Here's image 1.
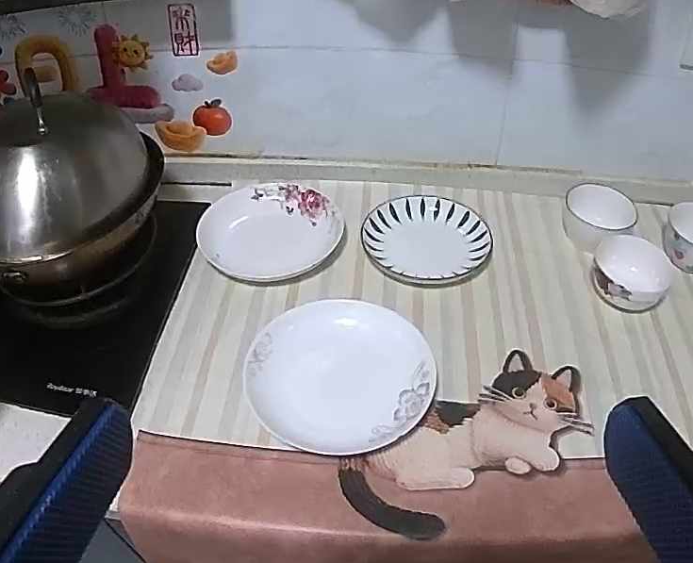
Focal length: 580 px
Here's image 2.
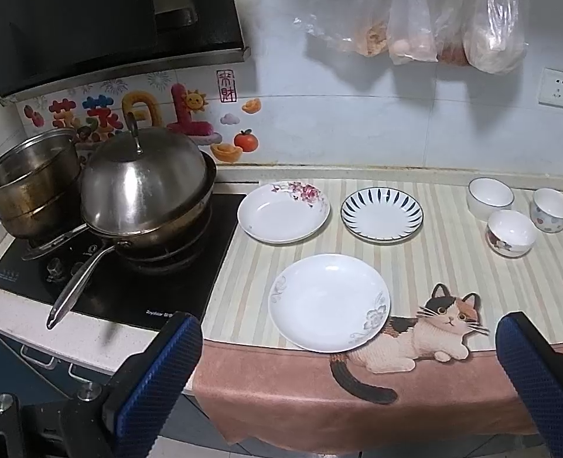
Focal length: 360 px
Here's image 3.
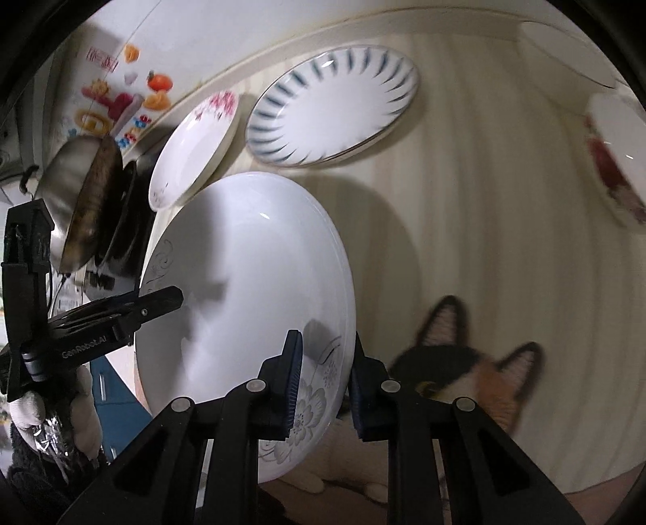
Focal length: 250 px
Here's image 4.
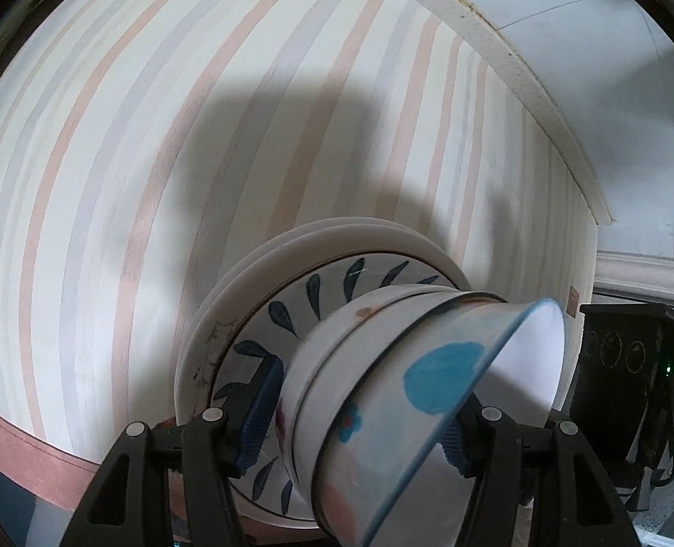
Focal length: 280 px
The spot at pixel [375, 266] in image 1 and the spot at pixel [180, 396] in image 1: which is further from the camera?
The spot at pixel [375, 266] in image 1

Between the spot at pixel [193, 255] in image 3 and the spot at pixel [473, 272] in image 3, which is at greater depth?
The spot at pixel [193, 255] in image 3

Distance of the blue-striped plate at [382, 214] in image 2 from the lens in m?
0.789 meters

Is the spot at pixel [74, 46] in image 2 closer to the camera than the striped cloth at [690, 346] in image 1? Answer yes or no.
Yes

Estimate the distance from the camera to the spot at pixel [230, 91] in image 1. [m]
0.820 meters

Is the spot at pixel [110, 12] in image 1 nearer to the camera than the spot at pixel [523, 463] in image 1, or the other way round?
The spot at pixel [523, 463] in image 1

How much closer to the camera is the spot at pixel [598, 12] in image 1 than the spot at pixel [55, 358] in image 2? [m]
0.086 meters

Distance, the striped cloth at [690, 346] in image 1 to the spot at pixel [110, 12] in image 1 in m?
0.936 meters

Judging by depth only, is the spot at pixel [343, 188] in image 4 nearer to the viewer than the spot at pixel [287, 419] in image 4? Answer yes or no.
No

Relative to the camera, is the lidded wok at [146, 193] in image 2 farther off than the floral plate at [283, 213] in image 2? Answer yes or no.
No

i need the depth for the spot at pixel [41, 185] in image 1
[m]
0.574 meters

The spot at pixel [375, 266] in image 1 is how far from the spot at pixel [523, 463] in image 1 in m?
0.336 meters

